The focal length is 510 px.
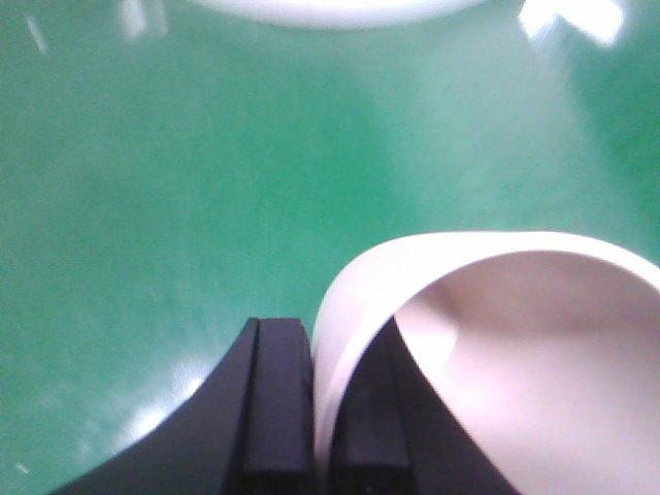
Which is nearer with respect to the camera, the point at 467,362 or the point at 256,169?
the point at 467,362

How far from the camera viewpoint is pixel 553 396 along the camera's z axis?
128 mm

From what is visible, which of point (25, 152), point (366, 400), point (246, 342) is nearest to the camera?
point (366, 400)

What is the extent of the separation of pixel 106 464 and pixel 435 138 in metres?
0.365

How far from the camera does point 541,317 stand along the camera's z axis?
0.430 ft

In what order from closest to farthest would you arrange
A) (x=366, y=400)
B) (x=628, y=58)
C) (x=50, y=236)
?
(x=366, y=400) → (x=50, y=236) → (x=628, y=58)

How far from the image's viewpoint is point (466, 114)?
0.407m

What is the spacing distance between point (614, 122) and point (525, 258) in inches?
13.72

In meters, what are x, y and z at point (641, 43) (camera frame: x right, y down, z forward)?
(0.279, -0.156, 0.444)

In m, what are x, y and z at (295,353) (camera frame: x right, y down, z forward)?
(-0.005, 0.026, 0.102)

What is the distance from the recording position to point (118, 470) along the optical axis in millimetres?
64

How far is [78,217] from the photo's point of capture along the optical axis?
363 mm

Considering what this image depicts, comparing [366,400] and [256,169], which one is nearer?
[366,400]

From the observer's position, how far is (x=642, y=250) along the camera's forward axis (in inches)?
14.06

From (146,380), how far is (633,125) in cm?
40.4

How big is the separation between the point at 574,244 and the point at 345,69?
35.3 cm

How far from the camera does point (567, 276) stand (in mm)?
113

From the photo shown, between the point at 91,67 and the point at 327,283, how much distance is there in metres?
0.269

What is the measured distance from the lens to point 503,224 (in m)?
0.366

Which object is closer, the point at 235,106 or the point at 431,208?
the point at 431,208

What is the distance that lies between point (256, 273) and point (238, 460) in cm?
28.0

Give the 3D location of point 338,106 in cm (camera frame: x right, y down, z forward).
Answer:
(1.6, -9.4, 40.9)

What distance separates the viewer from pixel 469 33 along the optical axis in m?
0.444
